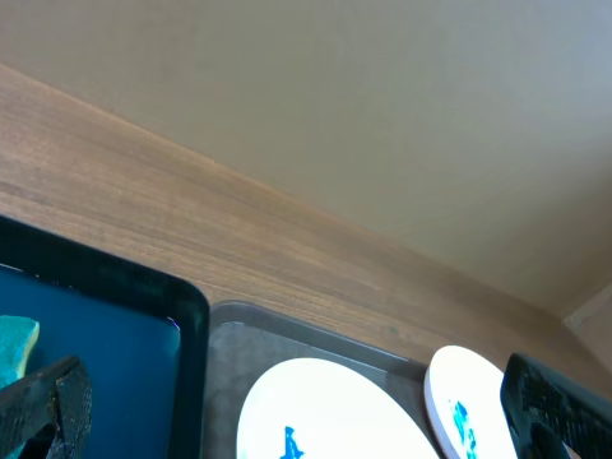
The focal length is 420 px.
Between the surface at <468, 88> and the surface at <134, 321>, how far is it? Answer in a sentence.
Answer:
As the crow flies, the surface at <134, 321> to the surface at <468, 88> is 562 mm.
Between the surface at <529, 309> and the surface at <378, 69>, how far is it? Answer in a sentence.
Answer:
As the crow flies, the surface at <378, 69> to the surface at <529, 309> is 655 mm.
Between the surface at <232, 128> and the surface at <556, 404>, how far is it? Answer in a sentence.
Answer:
As the crow flies, the surface at <556, 404> to the surface at <232, 128> is 563 mm.
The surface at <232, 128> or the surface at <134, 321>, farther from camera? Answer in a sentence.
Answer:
In this photo, of the surface at <232, 128> and the surface at <134, 321>, the more distant one is the surface at <232, 128>.
